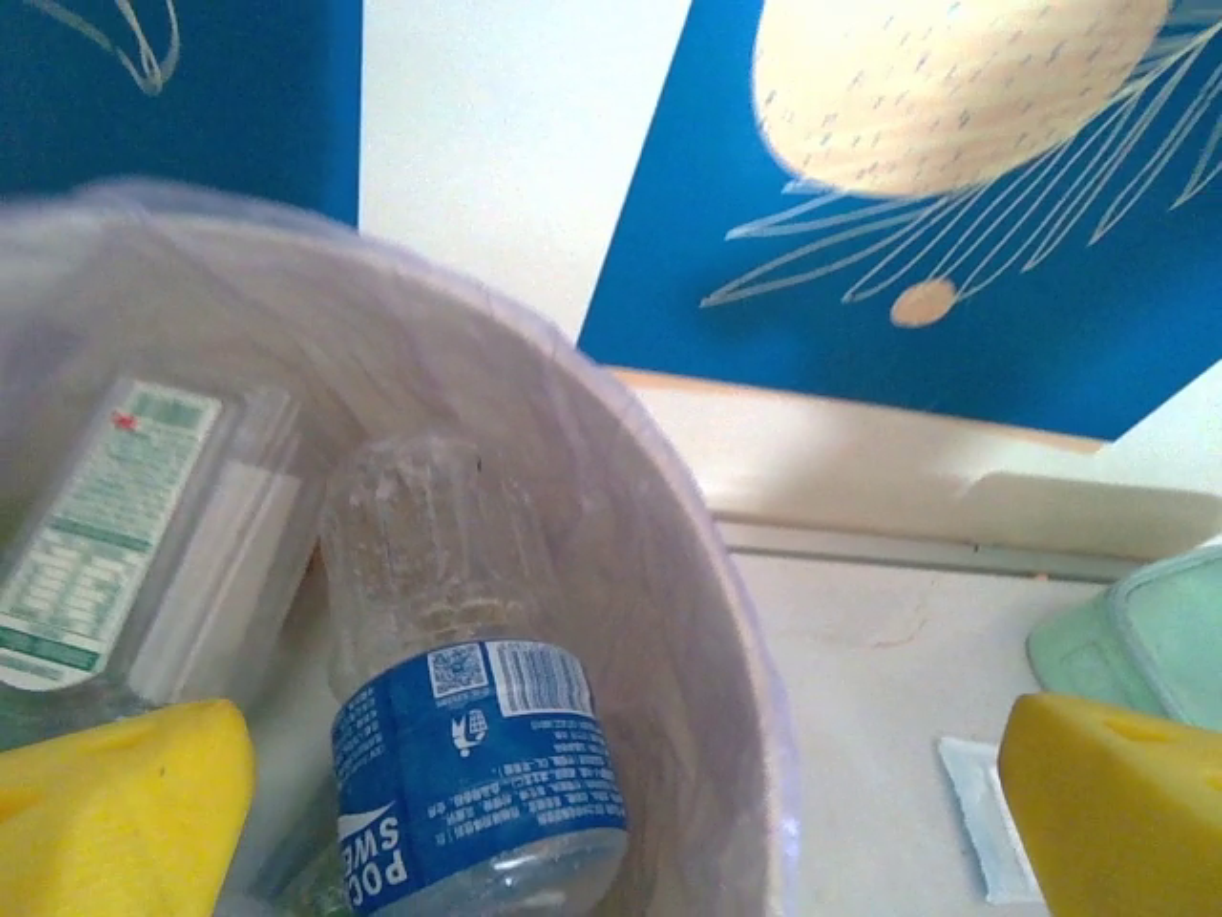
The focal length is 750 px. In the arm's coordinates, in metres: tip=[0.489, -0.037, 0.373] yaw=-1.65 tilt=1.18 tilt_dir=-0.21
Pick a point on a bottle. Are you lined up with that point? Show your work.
Bottle: at (482, 807)
Going straight down, the gripper lands at: (520, 865)
Offset right in the picture ~ -0.010 m
Offset up in the picture ~ 0.010 m
Picture right, in the arm's axes = (cos(yaw), sin(yaw)) = (cos(-1.65), sin(-1.65)) = (-0.079, -0.997)
Picture up, in the arm's axes = (-sin(yaw), cos(yaw)) = (0.997, -0.079)
Move = offset right * picture right + offset up * picture up = -0.010 * (-0.079, -0.997) + 0.010 * (0.997, -0.079) = (0.011, 0.009) m
New position = tip + move = (0.489, -0.037) + (0.011, 0.009) = (0.500, -0.028) m
Distance to move = sqrt(0.011**2 + 0.009**2) = 0.014 m
Lined up (within 0.02 m)? 0.014 < 0.02, so yes
